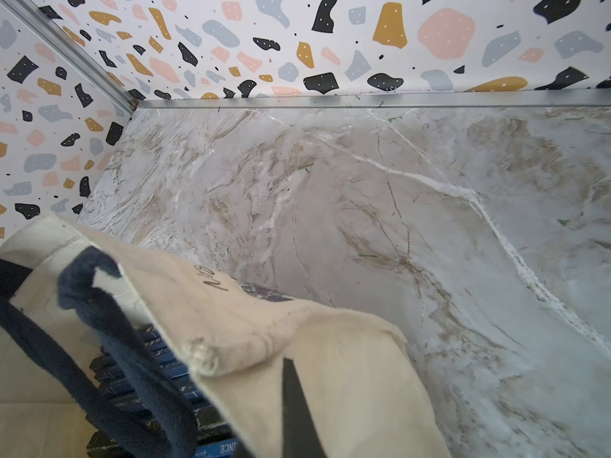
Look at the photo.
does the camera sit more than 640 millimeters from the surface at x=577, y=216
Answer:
No
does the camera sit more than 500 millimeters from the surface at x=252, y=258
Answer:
No
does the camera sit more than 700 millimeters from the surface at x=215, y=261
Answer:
No
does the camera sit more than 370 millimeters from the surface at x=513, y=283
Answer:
No
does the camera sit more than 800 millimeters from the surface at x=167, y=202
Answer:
No
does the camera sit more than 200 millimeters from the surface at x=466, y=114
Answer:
Yes
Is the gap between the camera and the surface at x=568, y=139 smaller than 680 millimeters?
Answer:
Yes
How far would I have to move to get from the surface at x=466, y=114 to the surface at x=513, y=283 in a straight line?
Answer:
192 millimeters
